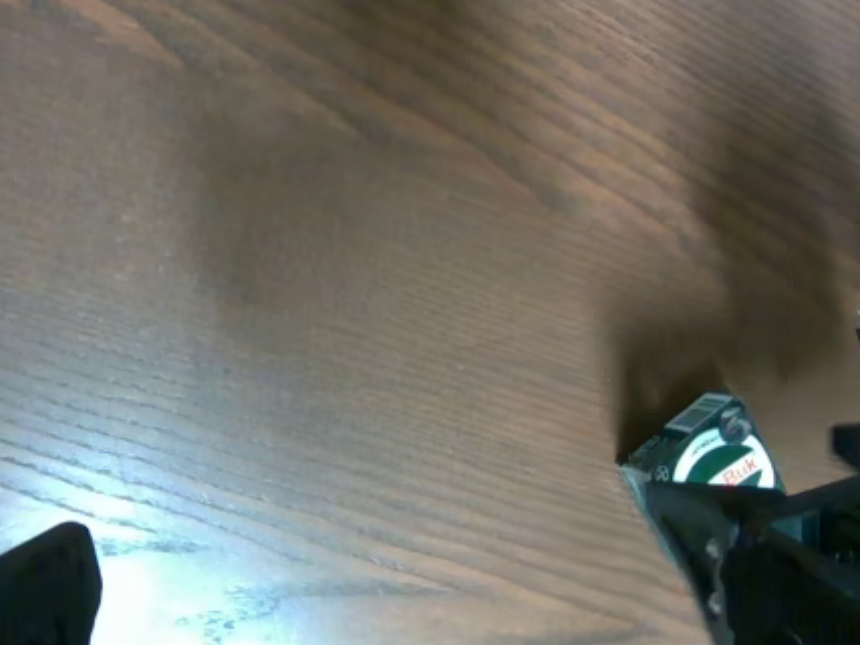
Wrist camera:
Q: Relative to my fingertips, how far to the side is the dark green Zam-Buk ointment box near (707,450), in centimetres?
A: right by 13.5
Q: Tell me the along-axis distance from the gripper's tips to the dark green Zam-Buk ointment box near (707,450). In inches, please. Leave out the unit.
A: 6.6
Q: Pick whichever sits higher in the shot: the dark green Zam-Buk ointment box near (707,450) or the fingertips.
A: the dark green Zam-Buk ointment box near (707,450)
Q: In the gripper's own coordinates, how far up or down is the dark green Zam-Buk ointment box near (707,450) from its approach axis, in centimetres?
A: down by 10.3
